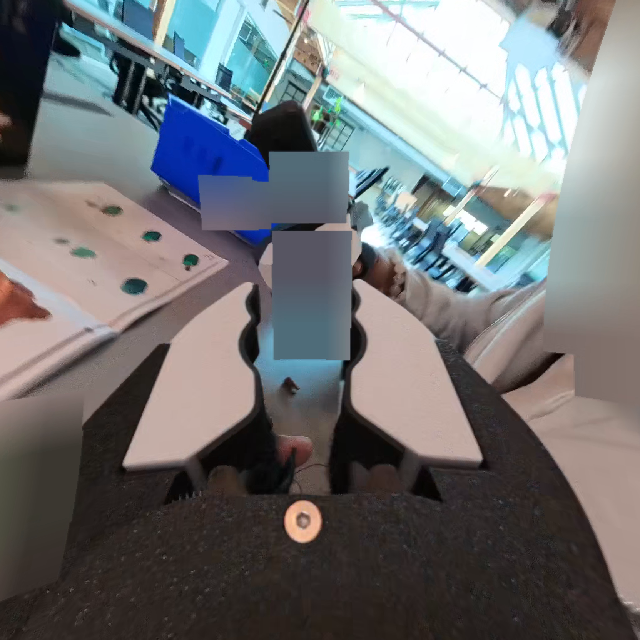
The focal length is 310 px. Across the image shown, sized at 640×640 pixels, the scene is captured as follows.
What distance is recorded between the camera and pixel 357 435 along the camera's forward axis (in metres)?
0.073

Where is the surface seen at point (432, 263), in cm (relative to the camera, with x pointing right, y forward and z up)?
(130.7, 369.2, 67.1)

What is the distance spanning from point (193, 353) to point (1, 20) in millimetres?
315

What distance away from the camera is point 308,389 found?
282mm

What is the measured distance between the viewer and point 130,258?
0.888ft

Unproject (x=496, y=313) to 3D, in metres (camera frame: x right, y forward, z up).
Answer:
(0.193, 0.354, 0.008)

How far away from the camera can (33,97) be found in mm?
249

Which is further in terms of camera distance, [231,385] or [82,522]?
[231,385]

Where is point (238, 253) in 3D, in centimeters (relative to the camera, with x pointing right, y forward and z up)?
(-11.5, 42.1, 9.3)

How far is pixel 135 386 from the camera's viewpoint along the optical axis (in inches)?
3.04

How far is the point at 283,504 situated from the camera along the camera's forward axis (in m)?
0.053

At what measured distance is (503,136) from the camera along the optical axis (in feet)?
16.027

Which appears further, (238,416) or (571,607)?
(238,416)

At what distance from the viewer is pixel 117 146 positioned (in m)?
0.473

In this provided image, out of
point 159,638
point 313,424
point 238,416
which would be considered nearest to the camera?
point 159,638

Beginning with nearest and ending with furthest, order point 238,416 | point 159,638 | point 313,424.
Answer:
point 159,638 < point 238,416 < point 313,424

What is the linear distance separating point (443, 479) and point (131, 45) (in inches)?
127.06

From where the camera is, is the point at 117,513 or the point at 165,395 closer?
the point at 117,513

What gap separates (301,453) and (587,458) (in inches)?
6.23

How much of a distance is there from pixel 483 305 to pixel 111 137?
618mm

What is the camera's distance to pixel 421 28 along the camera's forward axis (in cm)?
426.6

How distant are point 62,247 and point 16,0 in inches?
6.95

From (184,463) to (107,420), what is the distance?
0.076ft
